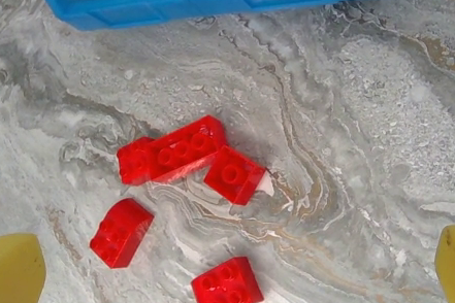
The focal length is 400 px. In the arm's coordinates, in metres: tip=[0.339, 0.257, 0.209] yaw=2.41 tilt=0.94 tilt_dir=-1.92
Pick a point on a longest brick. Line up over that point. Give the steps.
Longest brick: pixel (184, 147)
Spot straight below the gripper: (381, 257)
Offset right in the image: about -0.134 m
Offset up in the image: about 0.084 m
Image right, in the arm's axes = (cos(yaw), sin(yaw)) = (cos(2.41), sin(2.41)) = (-0.744, 0.668)
Image up, in the arm's axes = (-sin(yaw), cos(yaw)) = (-0.668, -0.744)
Move = offset right * image right + offset up * image up = -0.134 * (-0.744, 0.668) + 0.084 * (-0.668, -0.744) = (0.044, -0.152) m
Goal = tip + move = (0.339, 0.257) + (0.044, -0.152) = (0.383, 0.105) m
Distance to move = sqrt(0.044^2 + (-0.152)^2) = 0.158 m
Lined up already (within 0.02 m)? 0.158 >= 0.02, so no
